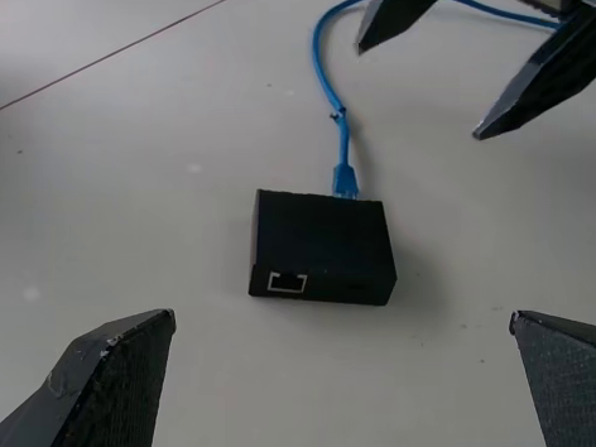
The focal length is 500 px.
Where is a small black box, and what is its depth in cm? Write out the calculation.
Location: (321, 248)
Edge pixels: (253, 242), (391, 253)
Span in the image = sqrt((391 - 253)**2 + (253 - 242)**2) = 138 px
True span ~ 5.9 cm
Depth = focal length * true span / span in the image = 500 * 5.9 / 138 = 21.4 cm
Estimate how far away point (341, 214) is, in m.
0.221
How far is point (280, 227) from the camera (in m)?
0.210
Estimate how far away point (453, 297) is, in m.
0.223
